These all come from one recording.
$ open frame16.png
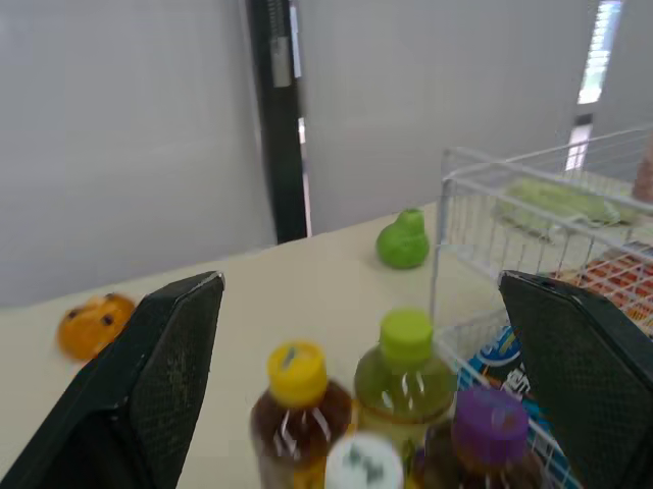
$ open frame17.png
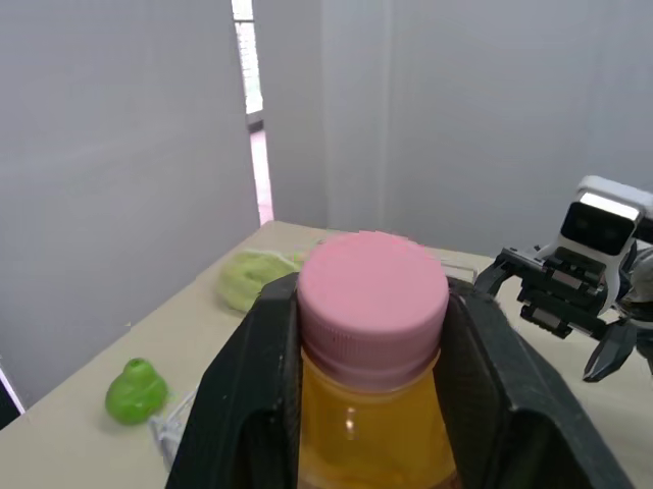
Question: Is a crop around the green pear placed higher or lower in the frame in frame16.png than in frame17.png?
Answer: Higher.

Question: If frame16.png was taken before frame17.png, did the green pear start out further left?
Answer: No.

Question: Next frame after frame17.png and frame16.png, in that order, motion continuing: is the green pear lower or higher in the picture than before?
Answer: Higher.

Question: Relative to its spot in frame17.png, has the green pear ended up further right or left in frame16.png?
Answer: Right.

